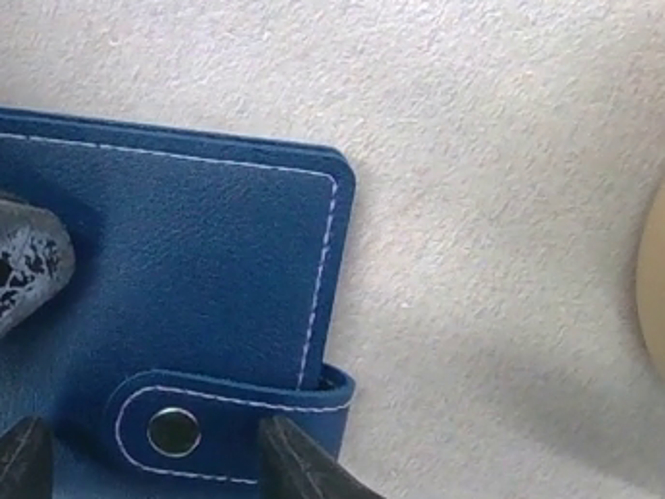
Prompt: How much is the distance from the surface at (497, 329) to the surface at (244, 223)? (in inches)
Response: 2.2 inches

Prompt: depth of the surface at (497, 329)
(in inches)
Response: 6.6 inches

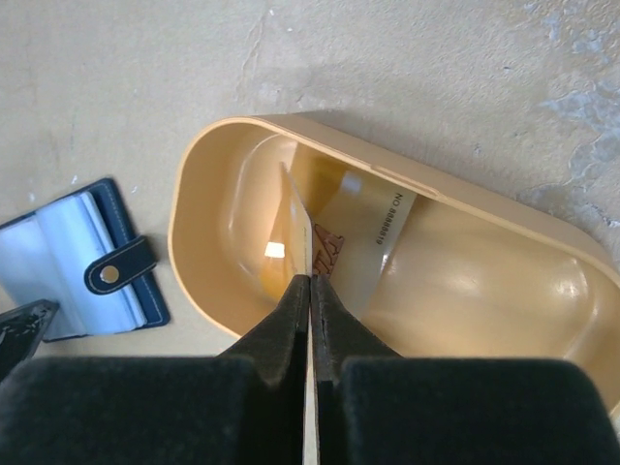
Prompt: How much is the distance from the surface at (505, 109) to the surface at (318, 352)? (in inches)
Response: 5.2 inches

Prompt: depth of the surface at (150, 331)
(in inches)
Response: 11.7 inches

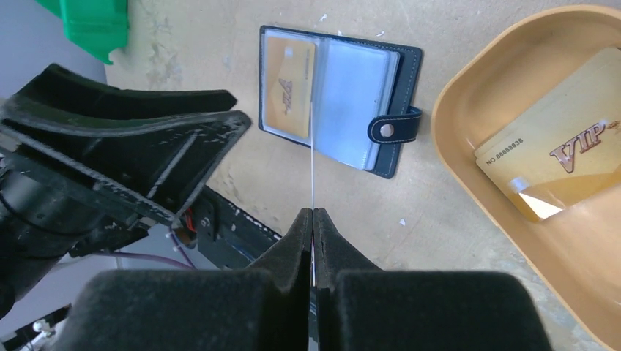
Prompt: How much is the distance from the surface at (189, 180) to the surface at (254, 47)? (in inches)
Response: 6.9 inches

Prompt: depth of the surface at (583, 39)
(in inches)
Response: 6.4 inches

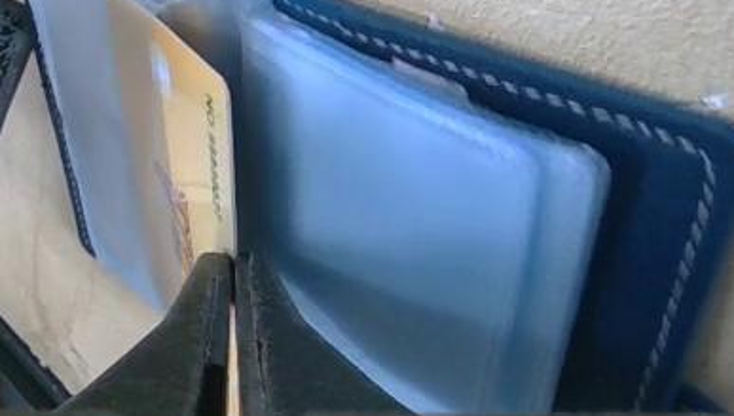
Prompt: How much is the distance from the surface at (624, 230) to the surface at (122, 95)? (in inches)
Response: 4.2 inches

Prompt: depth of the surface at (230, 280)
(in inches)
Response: 5.1 inches

